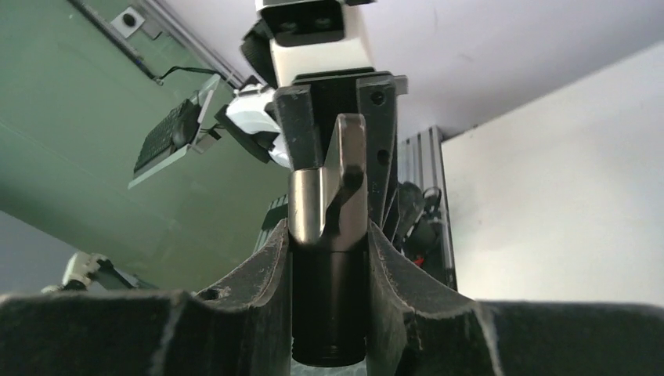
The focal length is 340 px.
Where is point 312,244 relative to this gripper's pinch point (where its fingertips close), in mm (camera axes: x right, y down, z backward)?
(-5, 1, 41)

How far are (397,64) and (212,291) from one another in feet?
2.256

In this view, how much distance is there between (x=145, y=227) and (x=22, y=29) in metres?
0.890

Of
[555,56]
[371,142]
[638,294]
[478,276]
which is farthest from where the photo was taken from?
[555,56]

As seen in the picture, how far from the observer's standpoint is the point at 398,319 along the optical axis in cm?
6.2

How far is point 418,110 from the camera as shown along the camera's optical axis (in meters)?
0.754

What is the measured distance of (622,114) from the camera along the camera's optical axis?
0.492 meters

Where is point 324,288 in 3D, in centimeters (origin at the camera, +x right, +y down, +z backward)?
(-0.3, 3.1, -10.6)

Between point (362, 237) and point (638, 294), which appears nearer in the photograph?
point (362, 237)

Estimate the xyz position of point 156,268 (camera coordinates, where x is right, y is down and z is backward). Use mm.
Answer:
(-957, 430, -1805)

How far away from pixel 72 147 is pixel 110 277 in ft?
2.559

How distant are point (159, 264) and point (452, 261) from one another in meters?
1.702

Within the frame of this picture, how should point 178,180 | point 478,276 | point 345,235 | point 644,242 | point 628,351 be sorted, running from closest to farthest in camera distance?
point 628,351 → point 345,235 → point 644,242 → point 478,276 → point 178,180

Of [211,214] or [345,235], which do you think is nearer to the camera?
[345,235]

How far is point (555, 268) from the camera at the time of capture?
428 millimetres

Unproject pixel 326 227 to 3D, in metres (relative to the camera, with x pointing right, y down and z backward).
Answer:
(-0.003, 0.013, -0.108)

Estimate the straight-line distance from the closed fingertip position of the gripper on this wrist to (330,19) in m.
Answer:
0.107

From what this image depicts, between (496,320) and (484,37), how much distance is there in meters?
0.704

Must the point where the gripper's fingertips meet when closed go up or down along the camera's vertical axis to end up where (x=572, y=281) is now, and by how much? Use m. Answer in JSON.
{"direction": "down", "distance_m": 0.096}

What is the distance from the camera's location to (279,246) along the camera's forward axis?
0.109 meters

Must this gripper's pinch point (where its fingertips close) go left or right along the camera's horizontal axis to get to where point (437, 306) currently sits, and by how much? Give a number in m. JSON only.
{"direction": "right", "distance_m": 0.021}

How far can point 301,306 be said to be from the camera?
0.353ft

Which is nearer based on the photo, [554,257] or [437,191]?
[554,257]

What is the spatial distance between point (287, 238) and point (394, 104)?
0.337 feet

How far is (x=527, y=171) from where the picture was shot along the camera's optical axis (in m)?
0.543

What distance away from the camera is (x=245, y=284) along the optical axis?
80 millimetres

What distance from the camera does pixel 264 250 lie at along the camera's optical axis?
106 millimetres
